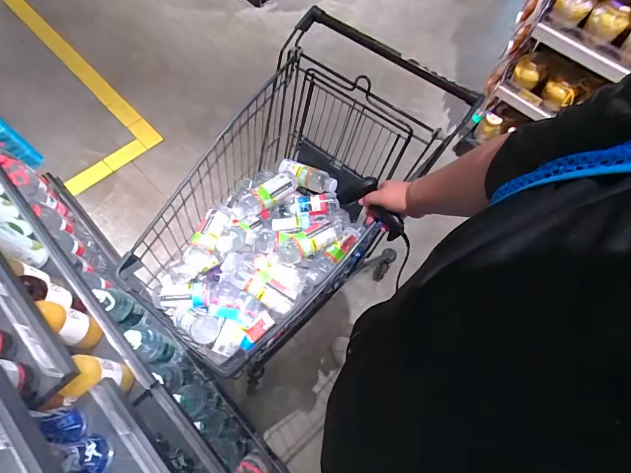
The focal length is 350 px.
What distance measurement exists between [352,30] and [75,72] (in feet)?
6.561

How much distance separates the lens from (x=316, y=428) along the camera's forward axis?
136.6 cm

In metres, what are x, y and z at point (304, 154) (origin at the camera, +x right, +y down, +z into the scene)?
(-0.033, -0.252, 1.085)

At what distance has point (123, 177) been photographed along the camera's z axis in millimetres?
1814

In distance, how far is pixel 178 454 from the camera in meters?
0.811

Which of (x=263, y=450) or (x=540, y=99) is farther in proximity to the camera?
(x=540, y=99)

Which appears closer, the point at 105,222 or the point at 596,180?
the point at 596,180

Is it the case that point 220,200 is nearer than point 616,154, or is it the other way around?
point 616,154

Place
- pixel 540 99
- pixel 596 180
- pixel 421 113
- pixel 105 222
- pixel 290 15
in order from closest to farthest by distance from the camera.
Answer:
1. pixel 596 180
2. pixel 540 99
3. pixel 105 222
4. pixel 421 113
5. pixel 290 15

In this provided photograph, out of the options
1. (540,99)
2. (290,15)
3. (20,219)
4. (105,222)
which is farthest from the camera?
(290,15)

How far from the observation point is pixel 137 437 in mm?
608

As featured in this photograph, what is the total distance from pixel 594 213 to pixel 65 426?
745 millimetres

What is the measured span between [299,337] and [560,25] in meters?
1.483

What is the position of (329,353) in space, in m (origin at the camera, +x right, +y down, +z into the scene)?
(0.058, 0.490, 1.478)

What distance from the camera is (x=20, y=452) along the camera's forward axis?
36.7 cm

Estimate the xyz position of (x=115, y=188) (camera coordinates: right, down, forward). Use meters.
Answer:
(-1.004, -0.241, 1.776)

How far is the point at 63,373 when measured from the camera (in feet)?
1.830

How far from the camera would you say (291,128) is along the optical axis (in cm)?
108.5

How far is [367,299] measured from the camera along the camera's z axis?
157.3 cm

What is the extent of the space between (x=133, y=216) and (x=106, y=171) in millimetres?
313

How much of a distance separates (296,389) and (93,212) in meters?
1.273

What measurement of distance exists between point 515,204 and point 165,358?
1.209m

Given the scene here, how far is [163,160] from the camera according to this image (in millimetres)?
1896
